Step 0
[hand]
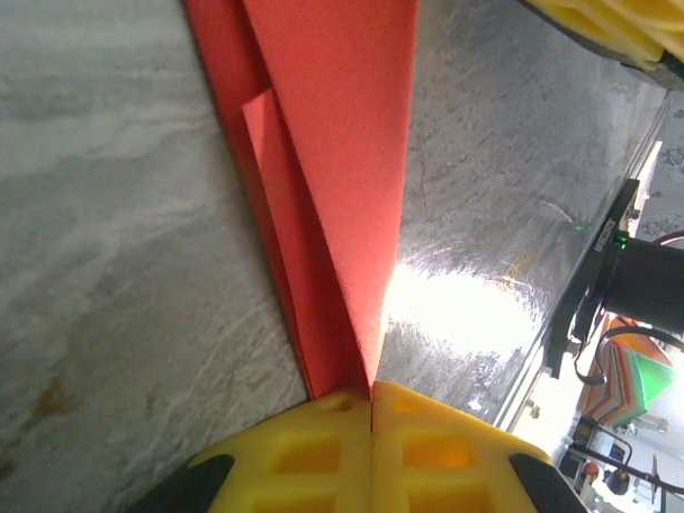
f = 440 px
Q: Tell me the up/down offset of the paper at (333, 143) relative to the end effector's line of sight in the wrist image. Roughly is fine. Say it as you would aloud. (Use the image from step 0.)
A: Six centimetres up.
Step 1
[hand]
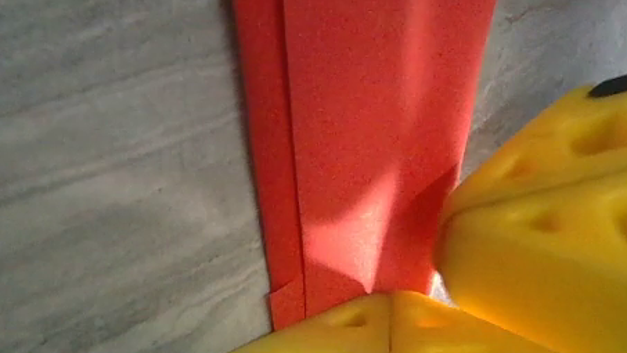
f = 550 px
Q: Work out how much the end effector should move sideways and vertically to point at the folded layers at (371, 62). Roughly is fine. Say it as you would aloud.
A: Zero centimetres left, then five centimetres up.
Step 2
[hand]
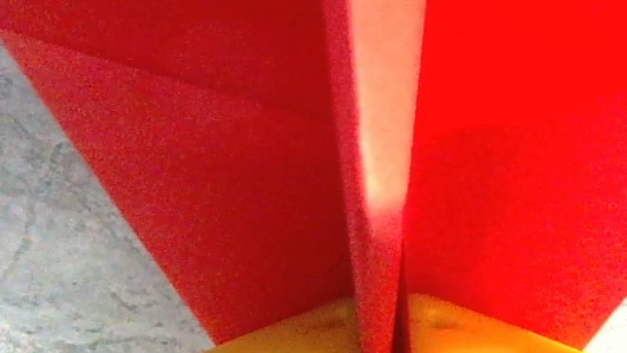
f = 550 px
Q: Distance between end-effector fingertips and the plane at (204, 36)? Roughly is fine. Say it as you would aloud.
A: Six centimetres.
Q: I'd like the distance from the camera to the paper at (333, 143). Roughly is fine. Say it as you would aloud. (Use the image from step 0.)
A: Seven centimetres.
